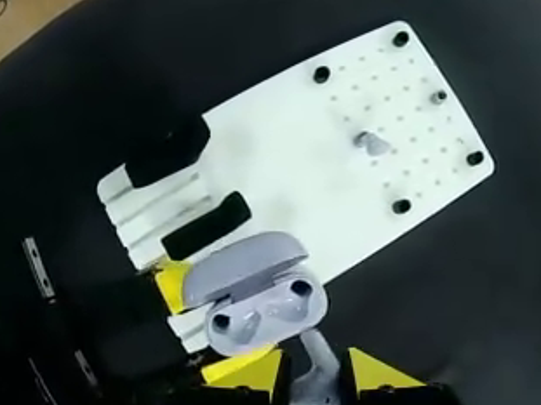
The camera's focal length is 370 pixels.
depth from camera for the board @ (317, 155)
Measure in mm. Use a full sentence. Seen from the camera, the board @ (317, 155) lies at a depth of 275 mm.
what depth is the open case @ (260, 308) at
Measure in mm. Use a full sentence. The depth of the open case @ (260, 308) is 137 mm.
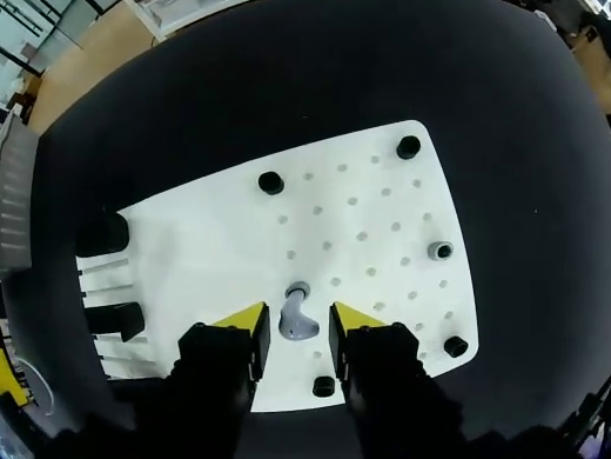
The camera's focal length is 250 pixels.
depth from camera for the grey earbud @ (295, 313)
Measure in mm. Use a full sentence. Seen from the camera, the grey earbud @ (295, 313) lies at a depth of 102 mm.
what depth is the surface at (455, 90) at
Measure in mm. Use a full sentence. The depth of the surface at (455, 90) is 136 mm.
